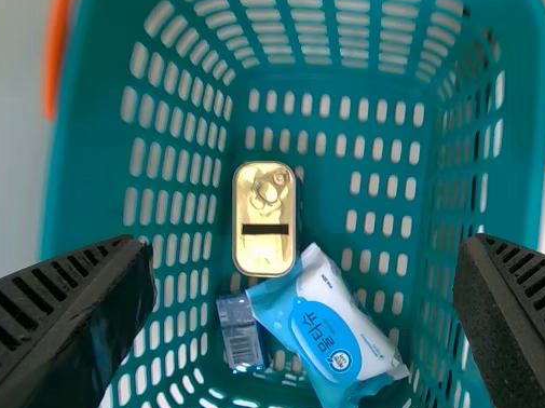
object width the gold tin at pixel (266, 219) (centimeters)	6
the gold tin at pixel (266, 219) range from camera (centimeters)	38
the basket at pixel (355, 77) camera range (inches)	16
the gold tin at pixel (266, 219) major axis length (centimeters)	10
